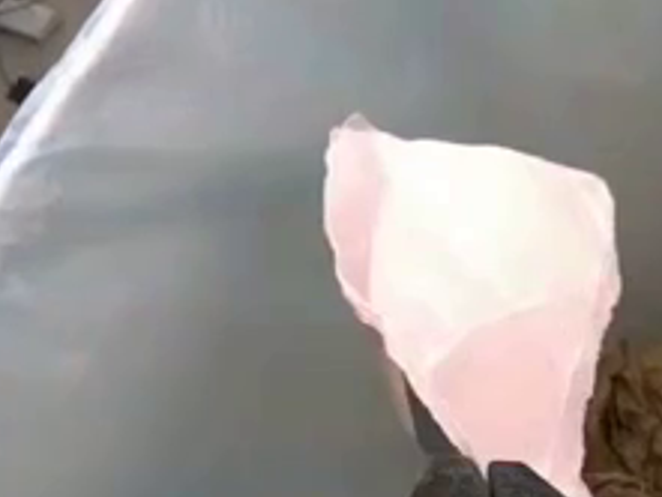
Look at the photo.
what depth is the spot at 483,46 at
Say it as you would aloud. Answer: Two hundred eleven millimetres.
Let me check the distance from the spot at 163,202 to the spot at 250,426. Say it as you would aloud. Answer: Fifty-five millimetres.
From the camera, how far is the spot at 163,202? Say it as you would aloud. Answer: One hundred eighty-two millimetres.
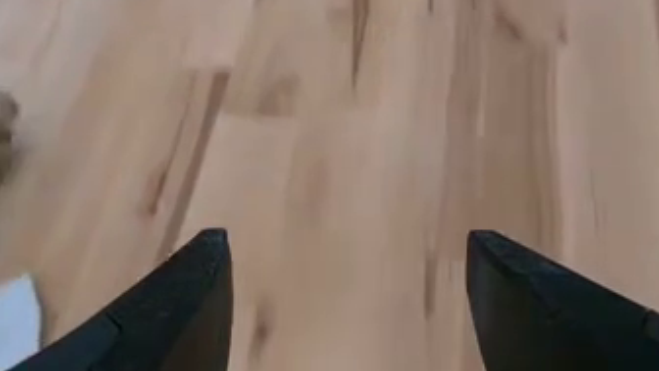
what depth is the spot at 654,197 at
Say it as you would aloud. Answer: Two hundred eighty-six millimetres.
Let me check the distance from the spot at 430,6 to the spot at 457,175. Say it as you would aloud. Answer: One hundred eleven millimetres.
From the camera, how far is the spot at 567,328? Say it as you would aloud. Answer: Seventy-six millimetres.
